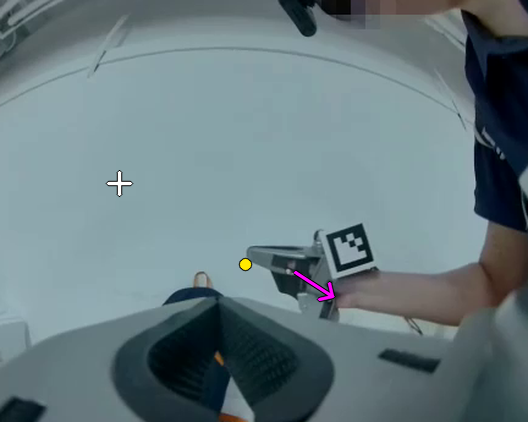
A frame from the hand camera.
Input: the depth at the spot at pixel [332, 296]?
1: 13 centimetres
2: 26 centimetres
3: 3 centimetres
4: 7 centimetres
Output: 2
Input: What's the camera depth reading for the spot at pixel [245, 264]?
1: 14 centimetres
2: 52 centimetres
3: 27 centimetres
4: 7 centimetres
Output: 2
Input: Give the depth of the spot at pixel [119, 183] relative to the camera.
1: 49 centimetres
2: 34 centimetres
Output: 1
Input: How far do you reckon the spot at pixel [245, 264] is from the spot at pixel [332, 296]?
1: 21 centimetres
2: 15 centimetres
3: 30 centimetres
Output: 3
